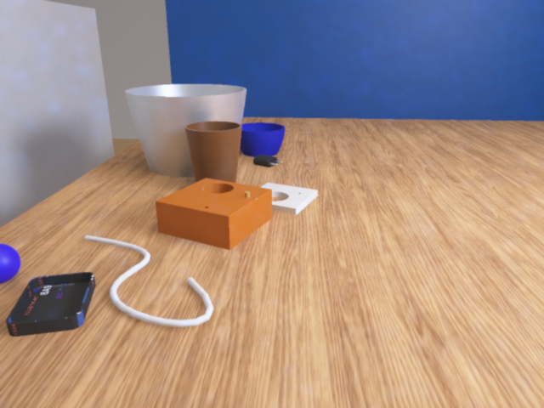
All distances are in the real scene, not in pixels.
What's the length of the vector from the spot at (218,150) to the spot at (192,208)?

0.156 m

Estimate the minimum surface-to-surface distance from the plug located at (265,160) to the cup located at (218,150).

0.115 m

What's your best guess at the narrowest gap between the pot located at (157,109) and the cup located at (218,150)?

0.014 m

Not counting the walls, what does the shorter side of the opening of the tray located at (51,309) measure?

0.054 m

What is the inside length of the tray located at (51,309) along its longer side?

0.073 m

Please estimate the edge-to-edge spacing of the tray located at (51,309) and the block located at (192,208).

0.122 m

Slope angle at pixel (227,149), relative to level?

83°

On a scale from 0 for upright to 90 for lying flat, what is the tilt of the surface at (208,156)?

7°

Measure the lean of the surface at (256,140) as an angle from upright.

11°

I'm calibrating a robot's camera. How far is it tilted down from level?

21°

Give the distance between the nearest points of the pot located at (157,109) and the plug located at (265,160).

0.036 m

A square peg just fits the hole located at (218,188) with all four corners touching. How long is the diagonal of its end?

0.042 m

